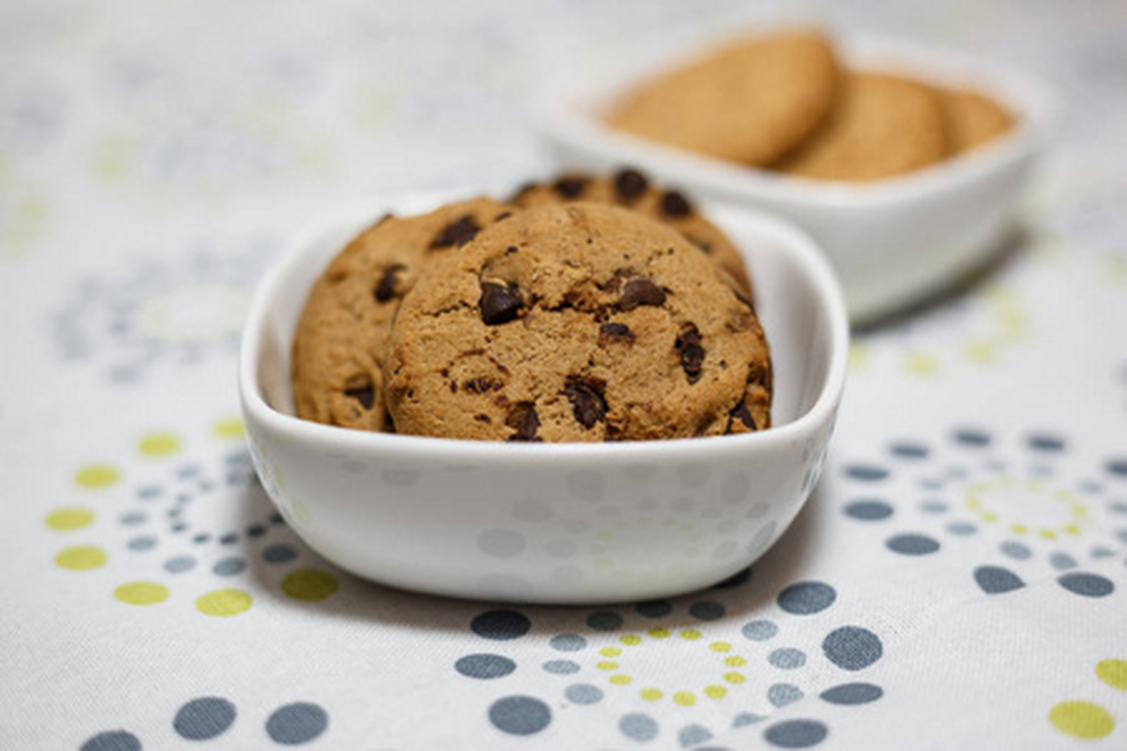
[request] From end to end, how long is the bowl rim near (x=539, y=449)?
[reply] Around 10.9 centimetres
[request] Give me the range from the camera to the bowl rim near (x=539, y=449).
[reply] Around 27.9 centimetres
